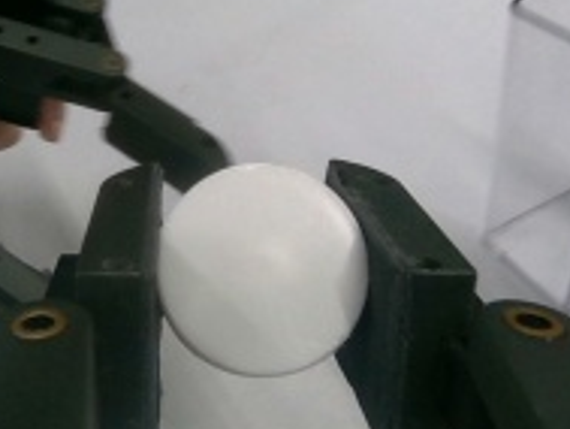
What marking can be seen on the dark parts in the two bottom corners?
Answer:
Each has a brass-coloured ring around a dark hole.
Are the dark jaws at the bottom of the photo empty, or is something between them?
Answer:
Something is between them
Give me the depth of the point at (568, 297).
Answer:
23.7 centimetres
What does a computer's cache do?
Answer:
It keeps recently or often used data close at hand so it can be reached faster.
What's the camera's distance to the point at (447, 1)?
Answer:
38.6 centimetres
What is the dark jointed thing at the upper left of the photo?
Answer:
It looks like part of another robot arm or gripper.
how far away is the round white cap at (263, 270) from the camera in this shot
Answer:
8.3 centimetres
